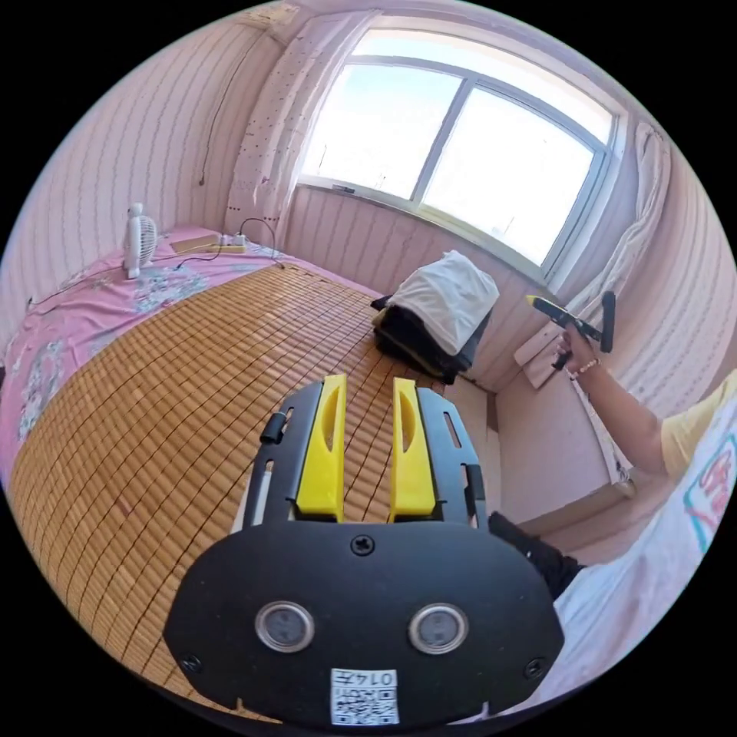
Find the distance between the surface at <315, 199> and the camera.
121.2 centimeters

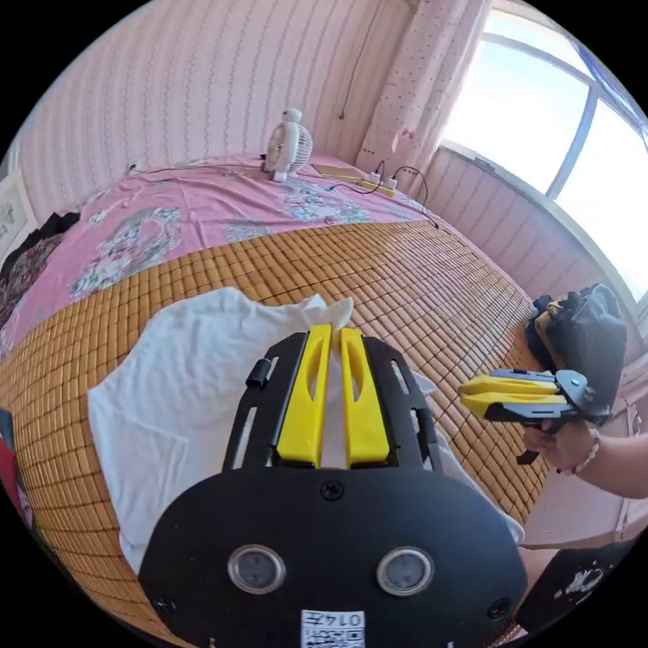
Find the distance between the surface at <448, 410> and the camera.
28.2 centimeters

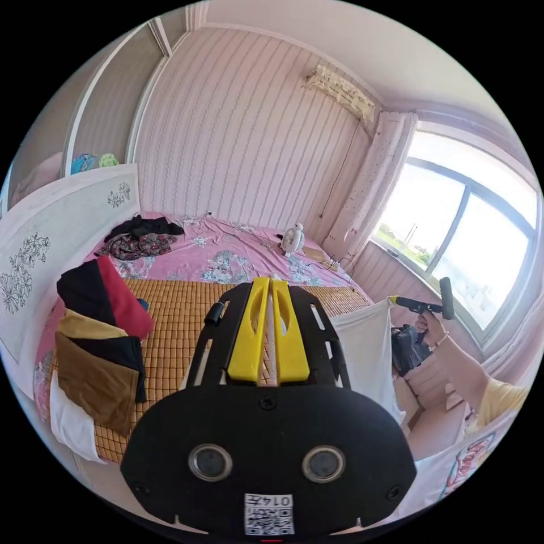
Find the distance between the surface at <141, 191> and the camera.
120.5 centimeters

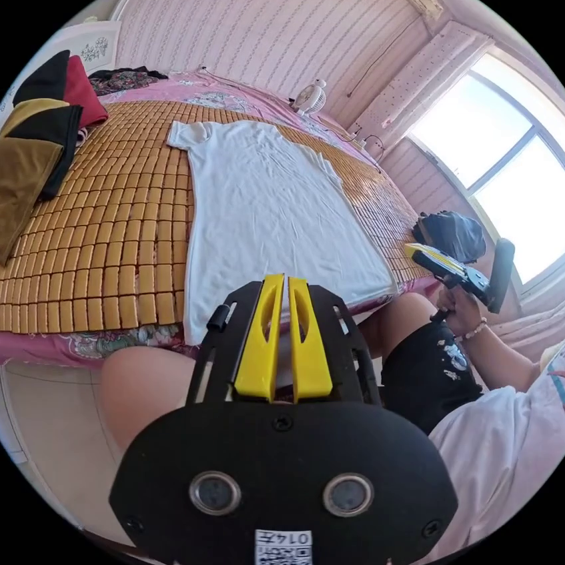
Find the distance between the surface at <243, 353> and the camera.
7.3 centimeters

